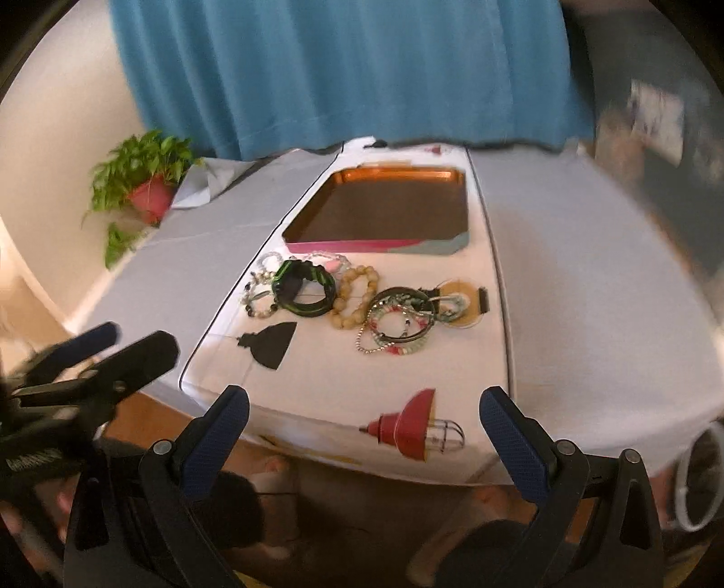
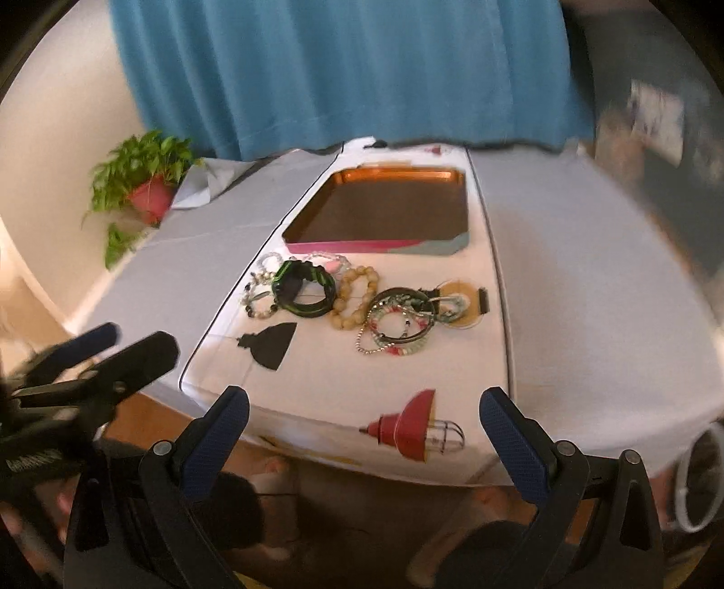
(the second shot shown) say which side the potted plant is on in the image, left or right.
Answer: left
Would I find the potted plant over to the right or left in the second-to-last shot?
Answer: left
